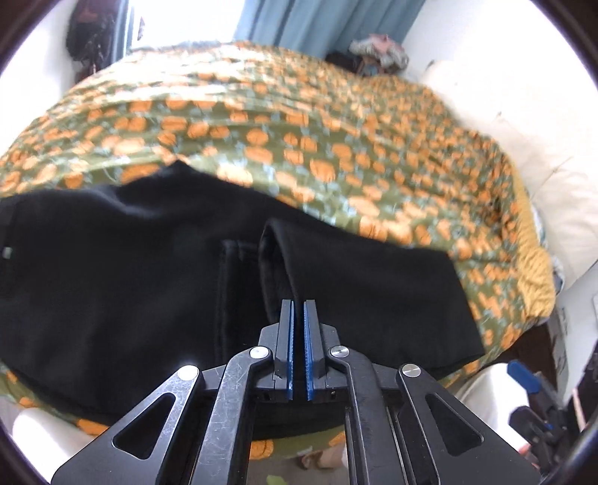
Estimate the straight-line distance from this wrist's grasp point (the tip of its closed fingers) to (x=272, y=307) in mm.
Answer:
36

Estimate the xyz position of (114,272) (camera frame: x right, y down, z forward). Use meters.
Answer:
(-0.145, 0.021, 0.142)

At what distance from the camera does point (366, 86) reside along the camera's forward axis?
3.346ft

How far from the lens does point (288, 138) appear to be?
377mm

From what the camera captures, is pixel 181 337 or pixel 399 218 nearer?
pixel 181 337

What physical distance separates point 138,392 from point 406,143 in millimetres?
800

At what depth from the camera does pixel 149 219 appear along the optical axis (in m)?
0.17

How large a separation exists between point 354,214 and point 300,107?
0.36 m

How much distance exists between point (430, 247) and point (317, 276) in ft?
0.79

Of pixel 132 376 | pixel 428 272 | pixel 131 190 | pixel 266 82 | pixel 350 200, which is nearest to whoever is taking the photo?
pixel 132 376

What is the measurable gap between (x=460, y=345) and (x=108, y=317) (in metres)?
0.35

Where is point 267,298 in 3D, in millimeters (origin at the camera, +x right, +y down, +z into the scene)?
(-21, 39, 166)

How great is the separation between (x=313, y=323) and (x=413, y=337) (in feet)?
0.52

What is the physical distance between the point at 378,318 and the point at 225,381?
16.6 cm

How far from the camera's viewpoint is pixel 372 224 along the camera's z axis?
0.962 ft

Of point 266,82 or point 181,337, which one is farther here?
point 266,82

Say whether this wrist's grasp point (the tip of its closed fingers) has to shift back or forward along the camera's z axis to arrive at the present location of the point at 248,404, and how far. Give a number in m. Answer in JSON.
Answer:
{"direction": "back", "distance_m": 0.075}

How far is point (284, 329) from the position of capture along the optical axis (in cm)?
9.5

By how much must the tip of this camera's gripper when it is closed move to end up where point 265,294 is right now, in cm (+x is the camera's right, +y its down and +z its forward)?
(-2.3, 0.1, 3.9)

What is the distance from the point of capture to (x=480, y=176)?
62.0 centimetres

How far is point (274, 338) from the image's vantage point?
0.290 ft

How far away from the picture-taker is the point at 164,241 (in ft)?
0.57

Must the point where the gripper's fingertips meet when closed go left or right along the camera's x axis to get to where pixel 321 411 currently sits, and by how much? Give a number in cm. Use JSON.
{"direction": "right", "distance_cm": 2.0}

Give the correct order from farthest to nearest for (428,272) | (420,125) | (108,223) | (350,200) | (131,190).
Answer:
(420,125)
(350,200)
(428,272)
(131,190)
(108,223)

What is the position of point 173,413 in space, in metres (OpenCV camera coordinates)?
(-0.035, 0.047, 0.045)

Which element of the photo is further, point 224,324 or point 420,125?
point 420,125

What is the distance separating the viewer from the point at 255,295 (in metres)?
0.18
